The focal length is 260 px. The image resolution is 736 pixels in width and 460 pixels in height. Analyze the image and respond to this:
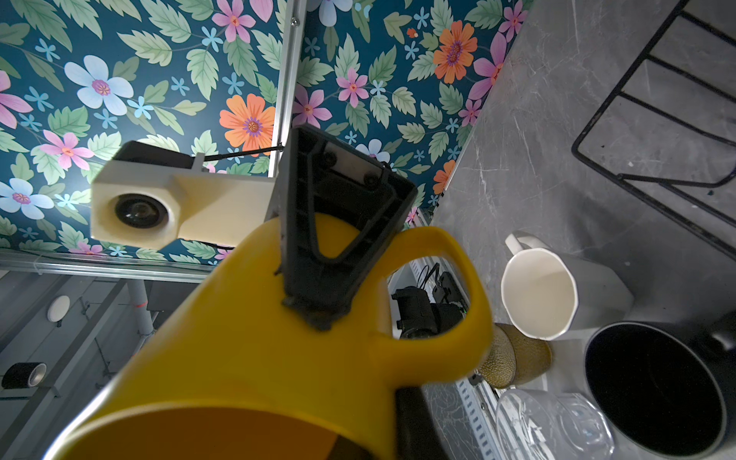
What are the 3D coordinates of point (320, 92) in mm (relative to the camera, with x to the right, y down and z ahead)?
(-133, -251, 532)

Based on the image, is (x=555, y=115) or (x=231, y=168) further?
(x=231, y=168)

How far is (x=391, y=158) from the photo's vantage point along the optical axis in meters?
0.647

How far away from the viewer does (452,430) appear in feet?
1.595

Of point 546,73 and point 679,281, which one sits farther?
point 546,73

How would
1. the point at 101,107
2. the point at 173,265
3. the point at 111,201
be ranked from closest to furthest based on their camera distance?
the point at 111,201 → the point at 101,107 → the point at 173,265

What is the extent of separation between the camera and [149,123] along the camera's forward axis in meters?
0.496

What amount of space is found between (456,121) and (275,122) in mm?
408

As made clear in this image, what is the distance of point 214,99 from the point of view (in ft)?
1.632

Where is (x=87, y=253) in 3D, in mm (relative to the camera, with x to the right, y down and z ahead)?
(-705, 71, 612)

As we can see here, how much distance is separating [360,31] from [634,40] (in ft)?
1.348

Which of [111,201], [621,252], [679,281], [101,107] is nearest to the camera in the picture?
[111,201]

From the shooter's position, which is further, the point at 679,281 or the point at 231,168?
the point at 231,168

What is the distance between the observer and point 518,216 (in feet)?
1.392

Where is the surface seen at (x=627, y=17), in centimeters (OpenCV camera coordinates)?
(29.6, -23.5, 31.4)

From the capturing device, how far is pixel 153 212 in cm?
13.8

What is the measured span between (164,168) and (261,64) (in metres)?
0.446

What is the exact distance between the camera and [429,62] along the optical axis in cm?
54.3

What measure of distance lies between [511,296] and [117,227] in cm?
33.2

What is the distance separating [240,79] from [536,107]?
1.740ft

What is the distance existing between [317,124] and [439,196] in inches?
14.14

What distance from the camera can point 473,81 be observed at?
0.581m

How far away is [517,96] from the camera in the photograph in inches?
18.08
